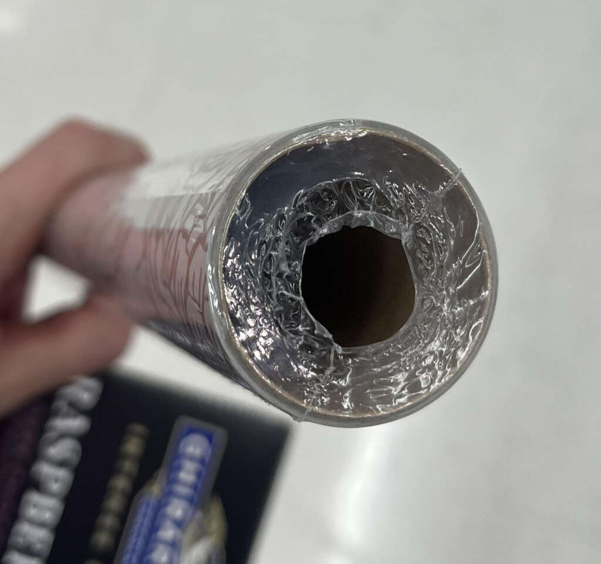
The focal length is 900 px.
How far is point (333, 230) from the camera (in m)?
0.184
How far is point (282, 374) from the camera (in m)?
0.172
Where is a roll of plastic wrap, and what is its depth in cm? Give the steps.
Pixel: (301, 264)
Edge pixels: (53, 220), (493, 299)
Apparent size = √((493 - 53)² + (299 - 220)²) = 447 px
Real size ≈ 9.0 cm
Depth = focal length × real size / apparent size = 900 × 9.0 / 447 = 18.1 cm
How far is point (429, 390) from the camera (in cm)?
17.6
